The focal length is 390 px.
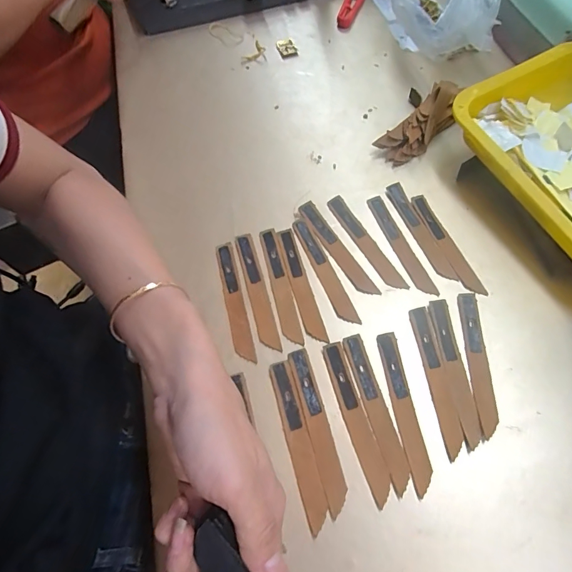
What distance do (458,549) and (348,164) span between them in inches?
14.53

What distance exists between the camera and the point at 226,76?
525 mm

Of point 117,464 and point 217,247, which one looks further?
point 217,247

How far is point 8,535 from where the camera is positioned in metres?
0.289

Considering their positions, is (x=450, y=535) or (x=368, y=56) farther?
(x=368, y=56)

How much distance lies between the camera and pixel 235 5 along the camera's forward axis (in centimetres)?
58.2

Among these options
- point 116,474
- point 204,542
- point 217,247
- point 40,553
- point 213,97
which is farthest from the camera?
point 213,97

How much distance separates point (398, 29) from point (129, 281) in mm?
519

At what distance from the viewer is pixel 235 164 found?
45.6 centimetres

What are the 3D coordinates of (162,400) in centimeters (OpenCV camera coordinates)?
(-6.7, 6.3, 23.4)

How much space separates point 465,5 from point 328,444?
1.665 feet

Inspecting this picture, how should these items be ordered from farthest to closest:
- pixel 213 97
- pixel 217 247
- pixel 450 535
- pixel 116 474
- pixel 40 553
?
pixel 213 97, pixel 217 247, pixel 116 474, pixel 40 553, pixel 450 535

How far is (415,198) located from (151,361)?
29.8 cm

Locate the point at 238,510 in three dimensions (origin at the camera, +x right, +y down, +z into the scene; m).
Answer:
(-0.021, 0.106, 0.194)

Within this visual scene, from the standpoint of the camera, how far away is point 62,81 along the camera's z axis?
609 mm

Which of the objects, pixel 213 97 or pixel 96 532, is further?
pixel 213 97

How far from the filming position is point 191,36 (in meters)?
0.567

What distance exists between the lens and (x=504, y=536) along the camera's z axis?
26.4cm

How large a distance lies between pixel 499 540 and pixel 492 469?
1.78 inches

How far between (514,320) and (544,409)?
0.079 m

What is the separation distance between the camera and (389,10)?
54.3 cm

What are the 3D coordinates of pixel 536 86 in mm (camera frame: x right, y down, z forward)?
(281, -225, 396)

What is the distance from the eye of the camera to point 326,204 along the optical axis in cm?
41.2
